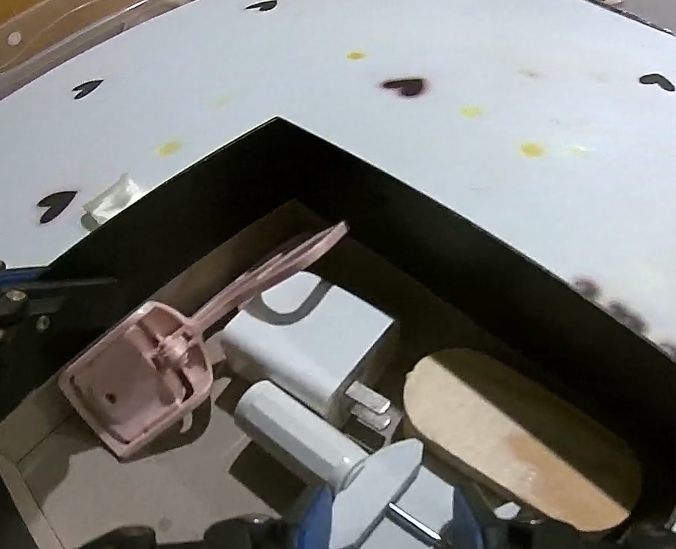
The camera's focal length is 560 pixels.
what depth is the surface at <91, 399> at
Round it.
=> 0.20 m
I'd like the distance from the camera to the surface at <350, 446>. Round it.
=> 0.17 m
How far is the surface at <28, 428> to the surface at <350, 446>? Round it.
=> 0.13 m
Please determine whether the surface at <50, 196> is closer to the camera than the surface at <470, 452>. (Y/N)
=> N
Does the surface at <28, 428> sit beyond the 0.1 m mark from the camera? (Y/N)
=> Y
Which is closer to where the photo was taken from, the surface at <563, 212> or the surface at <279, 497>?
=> The surface at <279, 497>
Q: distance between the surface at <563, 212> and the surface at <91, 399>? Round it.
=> 0.23 m
